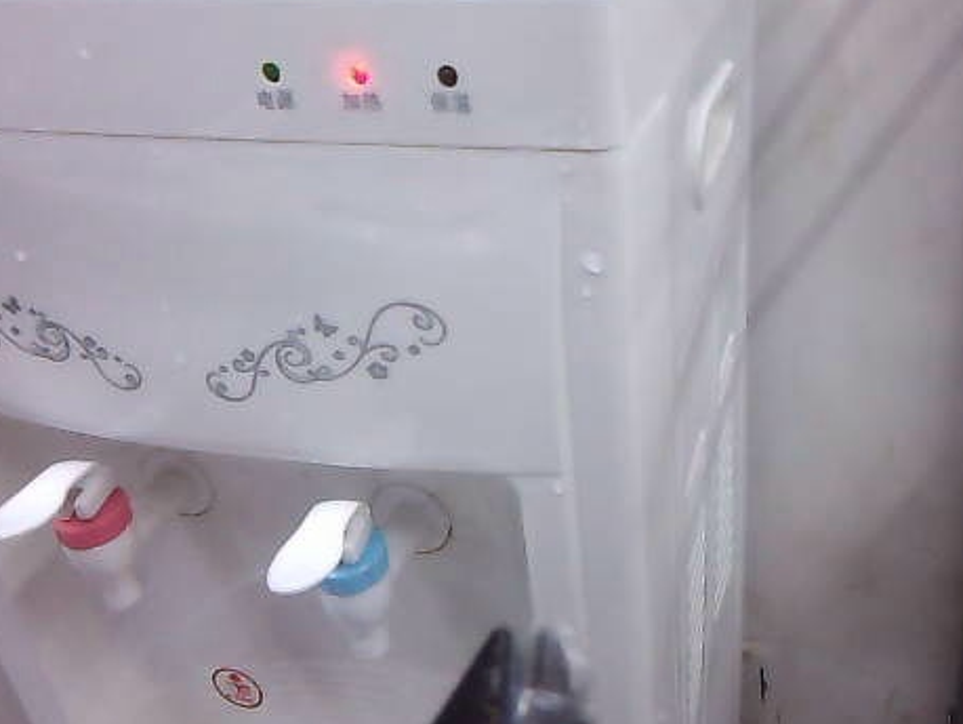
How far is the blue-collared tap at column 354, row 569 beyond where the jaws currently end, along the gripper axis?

About 14.4 centimetres.

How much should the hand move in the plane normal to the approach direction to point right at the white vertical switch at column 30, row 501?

Left 18.1 centimetres and down 14.6 centimetres.

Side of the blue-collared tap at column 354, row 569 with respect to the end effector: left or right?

Left.

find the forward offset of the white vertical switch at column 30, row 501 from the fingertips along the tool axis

About 16.3 centimetres.

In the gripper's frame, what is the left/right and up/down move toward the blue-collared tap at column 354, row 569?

Left 7.2 centimetres and down 15.4 centimetres.

